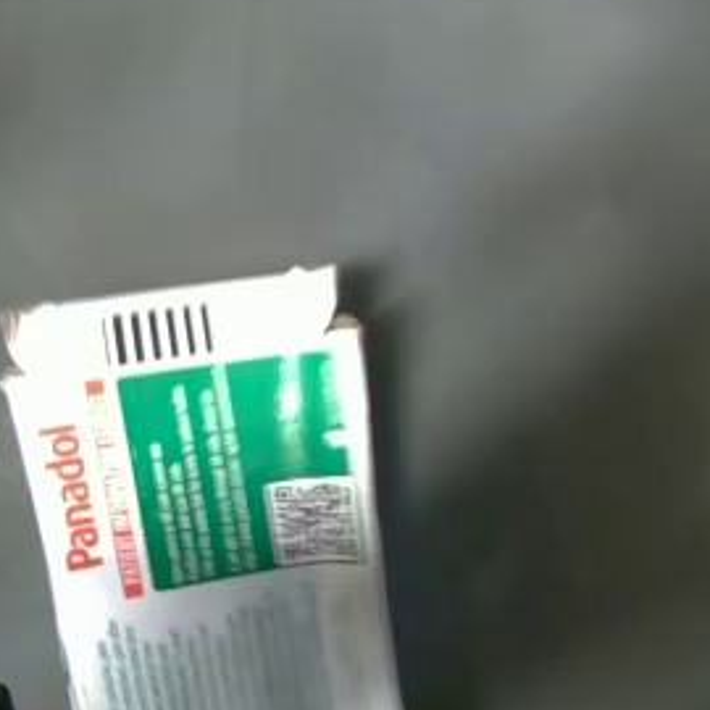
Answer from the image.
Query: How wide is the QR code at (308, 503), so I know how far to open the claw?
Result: The width of the QR code at (308, 503) is 1.3 cm.
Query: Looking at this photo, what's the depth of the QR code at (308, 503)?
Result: The camera sees the QR code at (308, 503) at a depth of 13.5 cm.
